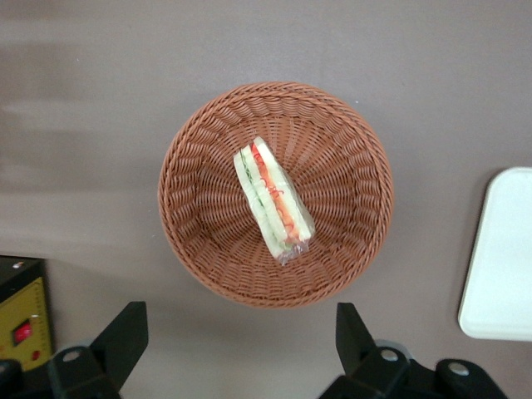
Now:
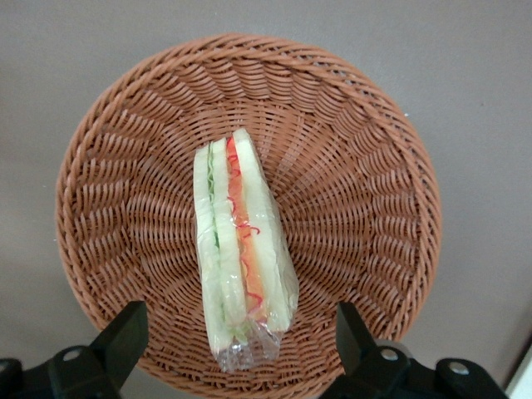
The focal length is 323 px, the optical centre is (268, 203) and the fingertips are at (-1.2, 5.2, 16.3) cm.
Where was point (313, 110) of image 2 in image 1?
[298, 115]
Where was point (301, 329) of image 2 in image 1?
[323, 255]
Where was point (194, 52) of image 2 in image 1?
[223, 101]
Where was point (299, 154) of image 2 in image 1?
[296, 143]
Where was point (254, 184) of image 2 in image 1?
[274, 167]
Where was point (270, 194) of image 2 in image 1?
[284, 172]
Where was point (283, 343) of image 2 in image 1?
[314, 266]
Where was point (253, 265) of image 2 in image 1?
[284, 210]
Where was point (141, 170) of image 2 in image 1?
[200, 177]
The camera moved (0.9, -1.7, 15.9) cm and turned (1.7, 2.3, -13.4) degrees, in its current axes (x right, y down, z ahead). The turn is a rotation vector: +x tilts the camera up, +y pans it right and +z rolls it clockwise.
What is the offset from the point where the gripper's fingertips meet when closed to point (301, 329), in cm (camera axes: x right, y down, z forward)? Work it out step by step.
Same point in image 1: (323, 255)
Lens distortion: small
Without the rotation = (323, 255) rotated by (-1.7, -2.3, 13.4) degrees = (296, 274)
Disparity in y = 274 - 329 = -55 px
Pixels from centre = 274 - 203 = 71 px
Depth = (focal length × move down - pixels from centre × move ahead) / disparity = (323 × (-1.7) - 71 × 15.9) / (-55) = (-549.1 - 1128.9) / (-55) = -1678 / (-55) = 30.5 cm
Right of the camera = (x - centre x) × depth / focal length = (301 - 268) × 30.5 / 323 = 3.1 cm
Down from the camera = (y - centre y) × depth / focal length = (329 - 203) × 30.5 / 323 = 11.9 cm
Offset = (right, down, depth) - fingertips = (3.1, 11.9, 30.5) - (-1.2, 5.2, 16.3) = (4.3, 6.7, 14.2) cm
Would closing now pinch that exact spot? no
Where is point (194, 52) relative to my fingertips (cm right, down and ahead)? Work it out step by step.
Same point in image 1: (223, 101)
Lens distortion: small
Without the rotation = (223, 101) rotated by (-1.7, -2.3, 13.4) degrees = (234, 102)
Disparity in y = 102 - 52 = 50 px
Pixels from centre = 102 - 203 = -101 px
Depth = (focal length × move down - pixels from centre × move ahead) / disparity = (323 × (-1.7) - (-101) × 15.9) / 50 = (-549.1 - (-1605.9)) / 50 = 1056.8 / 50 = 21.1 cm
Right of the camera = (x - centre x) × depth / focal length = (194 - 268) × 21.1 / 323 = -4.8 cm
Down from the camera = (y - centre y) × depth / focal length = (52 - 203) × 21.1 / 323 = -9.9 cm
Offset = (right, down, depth) - fingertips = (-4.8, -9.9, 21.1) - (-1.2, 5.2, 16.3) = (-3.6, -15.1, 4.8) cm
Would closing now pinch that exact spot? no
